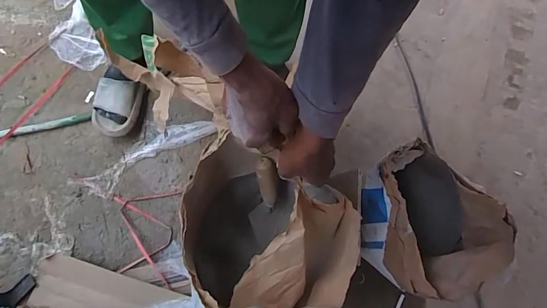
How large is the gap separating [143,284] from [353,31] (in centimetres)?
80.1

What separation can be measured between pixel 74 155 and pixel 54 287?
0.338 metres

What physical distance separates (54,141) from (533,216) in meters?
1.387

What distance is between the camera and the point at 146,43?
596 millimetres

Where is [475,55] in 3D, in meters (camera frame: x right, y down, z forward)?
(0.645, -0.316, 1.102)

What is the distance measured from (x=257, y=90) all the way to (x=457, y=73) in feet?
3.087

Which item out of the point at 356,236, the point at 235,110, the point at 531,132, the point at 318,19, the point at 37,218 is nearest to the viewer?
the point at 318,19

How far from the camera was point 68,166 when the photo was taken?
2.919 ft

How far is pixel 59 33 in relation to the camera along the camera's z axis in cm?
98.8

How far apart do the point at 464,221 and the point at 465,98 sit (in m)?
0.463

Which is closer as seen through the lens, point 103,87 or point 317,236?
point 317,236

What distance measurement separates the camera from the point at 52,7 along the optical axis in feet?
3.305

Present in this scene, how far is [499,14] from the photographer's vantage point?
114.1 cm

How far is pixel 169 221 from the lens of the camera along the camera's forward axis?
891mm

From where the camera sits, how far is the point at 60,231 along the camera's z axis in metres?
0.857

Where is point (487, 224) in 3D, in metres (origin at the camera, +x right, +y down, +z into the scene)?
(0.443, 0.145, 0.714)

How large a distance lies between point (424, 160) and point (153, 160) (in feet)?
2.352

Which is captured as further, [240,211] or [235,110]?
[240,211]

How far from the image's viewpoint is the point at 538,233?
0.987 metres

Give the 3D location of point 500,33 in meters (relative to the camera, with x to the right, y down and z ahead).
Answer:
(0.735, -0.389, 1.118)

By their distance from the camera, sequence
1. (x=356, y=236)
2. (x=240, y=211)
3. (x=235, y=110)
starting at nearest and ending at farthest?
(x=235, y=110) < (x=356, y=236) < (x=240, y=211)

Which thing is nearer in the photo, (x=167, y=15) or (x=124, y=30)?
(x=167, y=15)

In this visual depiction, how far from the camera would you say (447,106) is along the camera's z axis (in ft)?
3.455
